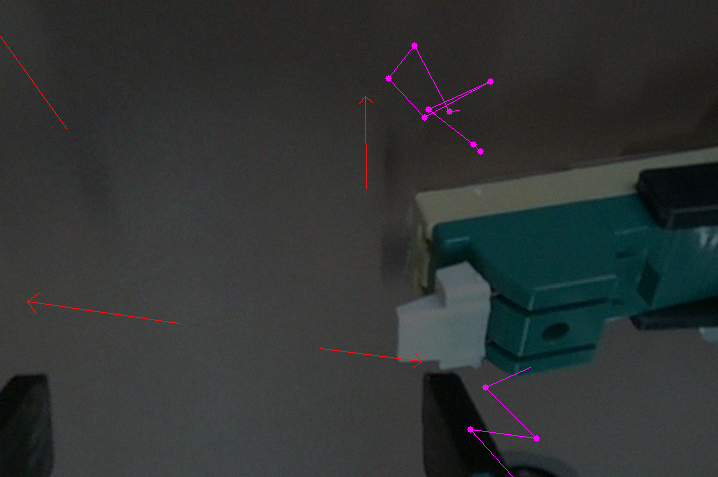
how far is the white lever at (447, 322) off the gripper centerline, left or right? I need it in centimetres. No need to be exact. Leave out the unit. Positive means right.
+6

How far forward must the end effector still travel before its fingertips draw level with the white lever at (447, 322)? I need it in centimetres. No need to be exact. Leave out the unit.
5

